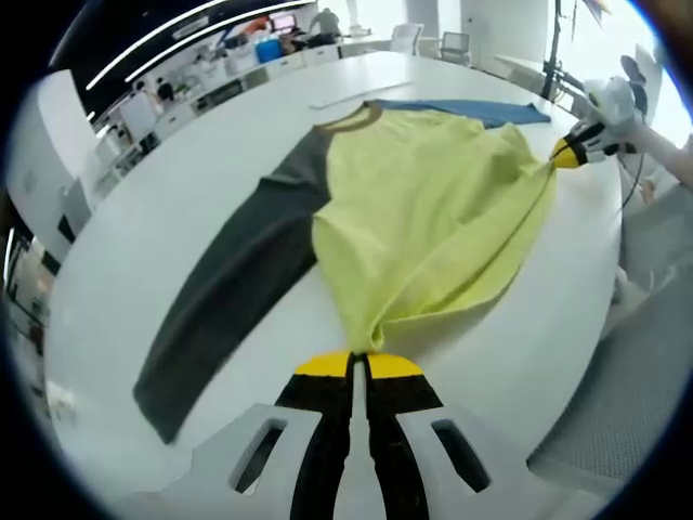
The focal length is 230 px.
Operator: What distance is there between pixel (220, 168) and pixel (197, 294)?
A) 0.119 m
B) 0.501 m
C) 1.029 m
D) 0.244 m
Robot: D
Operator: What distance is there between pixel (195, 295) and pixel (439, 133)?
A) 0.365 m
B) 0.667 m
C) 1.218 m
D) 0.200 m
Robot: A
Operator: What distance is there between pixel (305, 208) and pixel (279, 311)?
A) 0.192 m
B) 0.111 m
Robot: B
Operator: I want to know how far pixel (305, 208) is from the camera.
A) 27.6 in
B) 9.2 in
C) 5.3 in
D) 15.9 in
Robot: B
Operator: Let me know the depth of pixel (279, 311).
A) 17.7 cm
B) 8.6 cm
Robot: A
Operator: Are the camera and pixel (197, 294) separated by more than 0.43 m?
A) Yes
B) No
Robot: B
